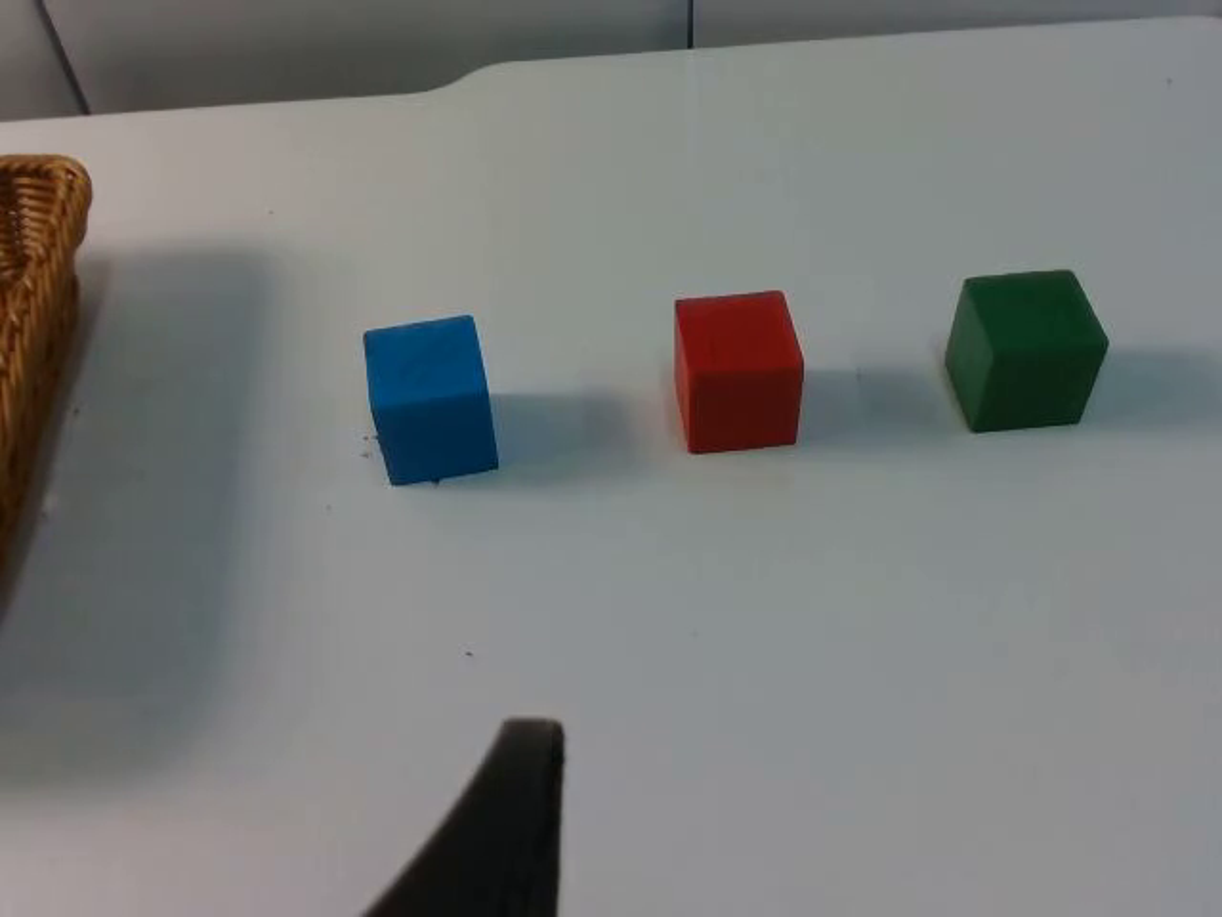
* **the red cube width, estimated (millimeters):** 57
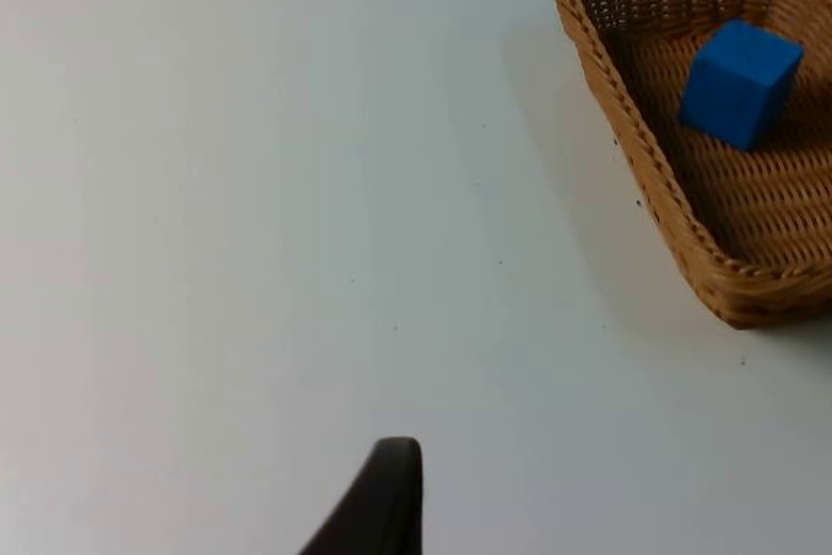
* **the cube width, estimated (millimeters):** 65
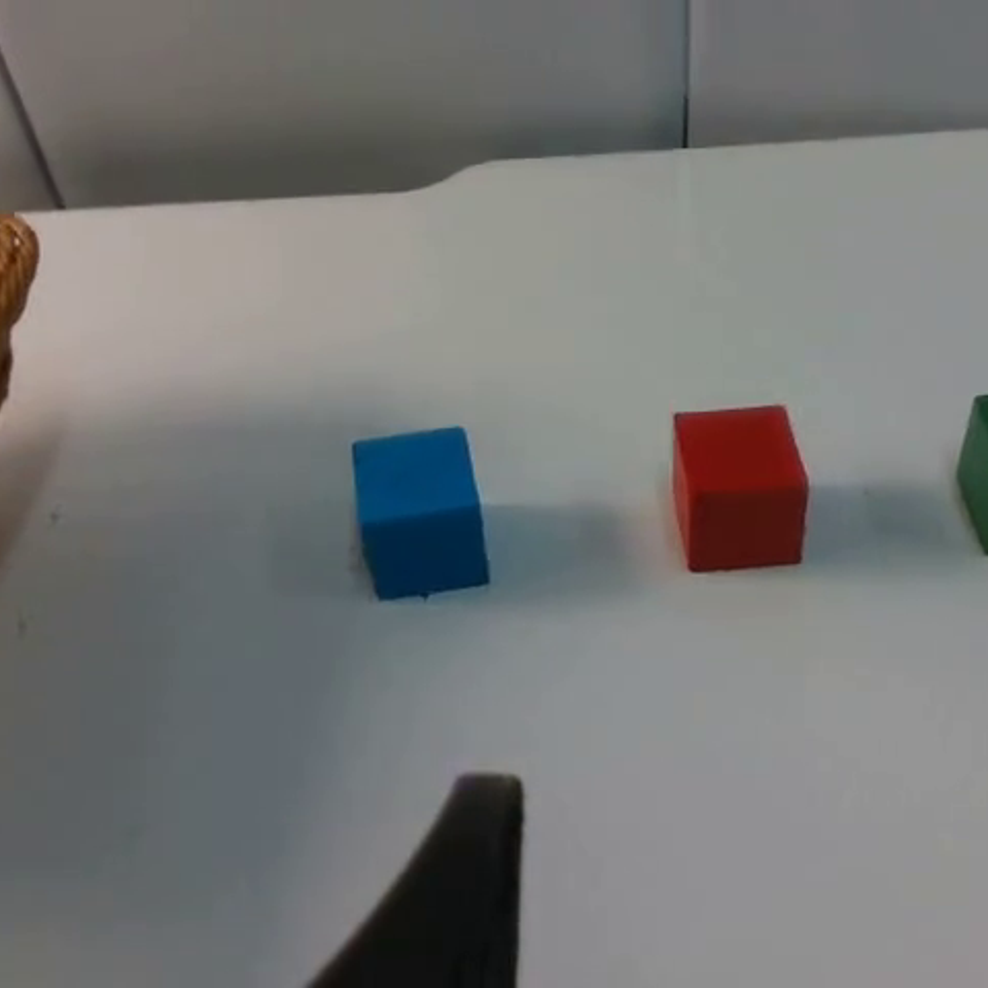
* **the blue cube located at 418,513 width, estimated (millimeters):** 49
